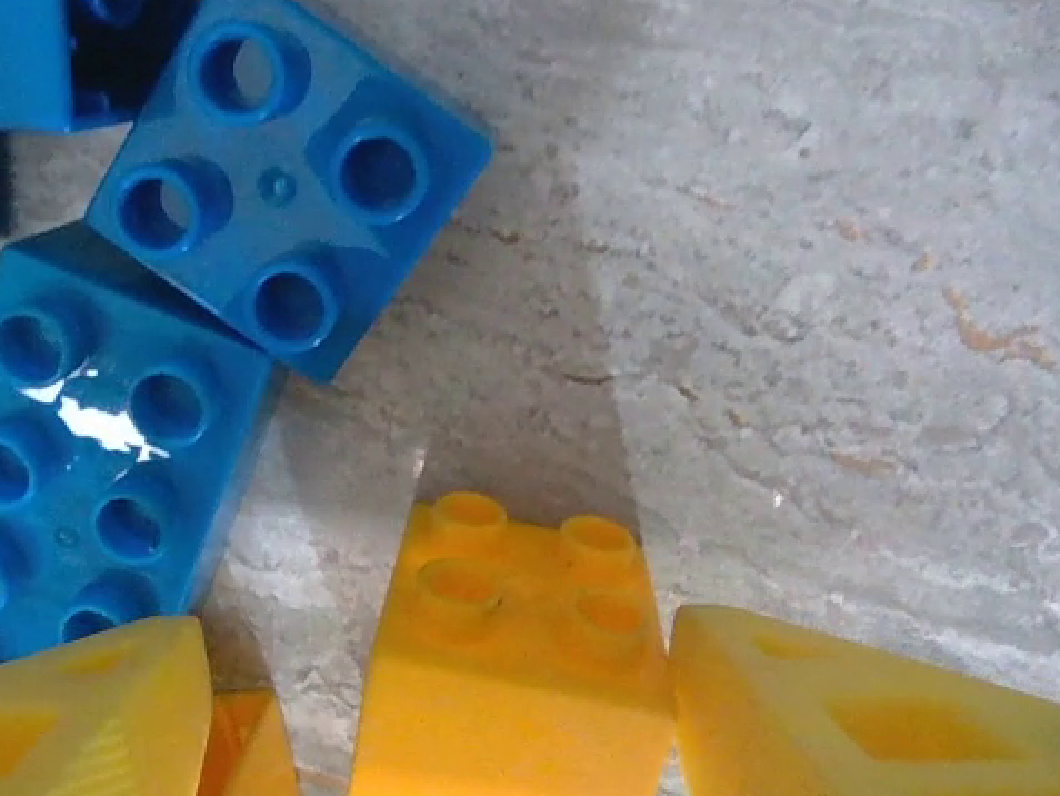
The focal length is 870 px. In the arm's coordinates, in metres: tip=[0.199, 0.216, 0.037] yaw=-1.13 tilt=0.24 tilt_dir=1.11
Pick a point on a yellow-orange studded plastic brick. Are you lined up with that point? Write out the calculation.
Yellow-orange studded plastic brick: at (505, 668)
Spot straight below the gripper: (439, 652)
Offset right in the picture ~ 0.007 m
Offset up in the picture ~ 0.003 m
Picture right, in the arm's axes = (cos(yaw), sin(yaw)) = (cos(-1.13), sin(-1.13)) = (0.427, -0.904)
Picture up, in the arm's axes = (-sin(yaw), cos(yaw)) = (0.904, 0.427)
Move = offset right * picture right + offset up * picture up = 0.007 * (0.427, -0.904) + 0.003 * (0.904, 0.427) = (0.006, -0.005) m
Goal = tip + move = (0.199, 0.216) + (0.006, -0.005) = (0.205, 0.211) m
Distance to move = sqrt(0.006**2 + (-0.005)**2) = 0.008 m
Lined up (within 0.02 m)? 0.008 < 0.02, so yes
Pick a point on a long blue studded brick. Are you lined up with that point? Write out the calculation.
Long blue studded brick: at (83, 476)
Spot straight below the gripper: (439, 652)
Offset right in the picture ~ -0.042 m
Offset up in the picture ~ 0.016 m
Picture right, in the arm's axes = (cos(yaw), sin(yaw)) = (cos(-1.13), sin(-1.13)) = (0.427, -0.904)
Picture up, in the arm's axes = (-sin(yaw), cos(yaw)) = (0.904, 0.427)
Move = offset right * picture right + offset up * picture up = -0.042 * (0.427, -0.904) + 0.016 * (0.904, 0.427) = (-0.003, 0.045) m
Goal = tip + move = (0.199, 0.216) + (-0.003, 0.045) = (0.196, 0.261) m
Distance to move = sqrt((-0.003)**2 + 0.045**2) = 0.045 m
Lined up (within 0.02 m)? 0.045 >= 0.02, so no
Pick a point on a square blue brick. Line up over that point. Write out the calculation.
Square blue brick: at (283, 212)
Spot straight below the gripper: (439, 652)
Offset right in the picture ~ -0.015 m
Offset up in the picture ~ 0.047 m
Picture right, in the arm's axes = (cos(yaw), sin(yaw)) = (cos(-1.13), sin(-1.13)) = (0.427, -0.904)
Picture up, in the arm's axes = (-sin(yaw), cos(yaw)) = (0.904, 0.427)
Move = offset right * picture right + offset up * picture up = -0.015 * (0.427, -0.904) + 0.047 * (0.904, 0.427) = (0.036, 0.034) m
Goal = tip + move = (0.199, 0.216) + (0.036, 0.034) = (0.235, 0.250) m
Distance to move = sqrt(0.036**2 + 0.034**2) = 0.050 m
Already lined up (within 0.02 m)? 0.050 >= 0.02, so no
